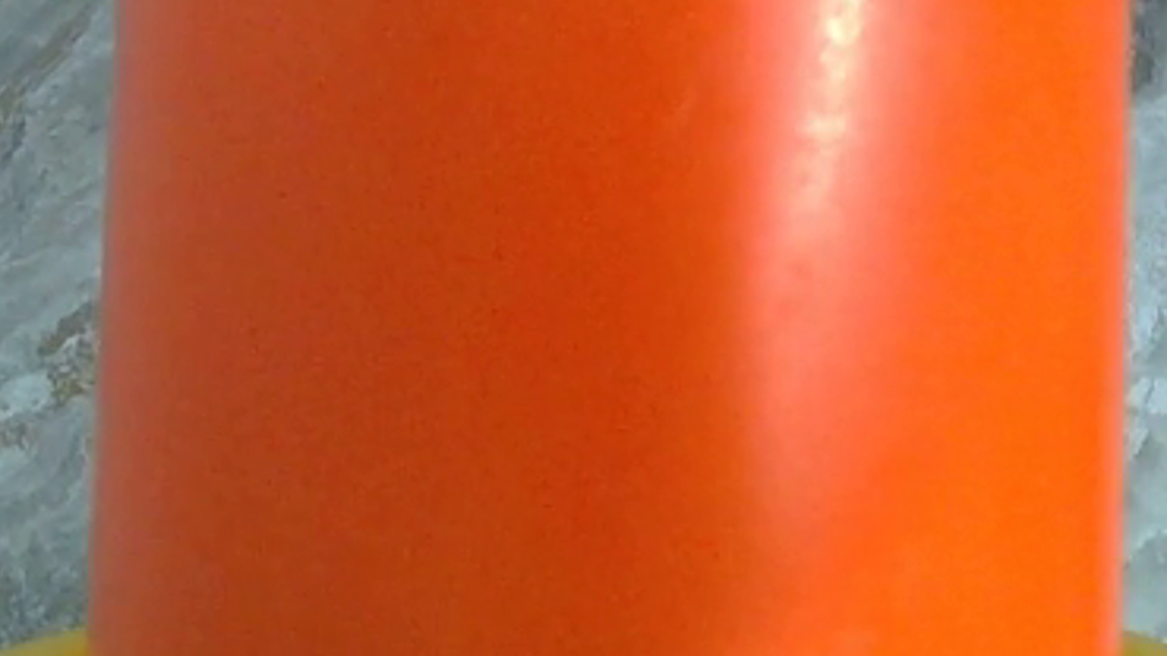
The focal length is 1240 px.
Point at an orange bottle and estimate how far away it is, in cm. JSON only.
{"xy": [610, 493], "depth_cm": 4.8}
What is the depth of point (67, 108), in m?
0.39
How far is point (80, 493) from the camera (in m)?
0.32
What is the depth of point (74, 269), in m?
0.35
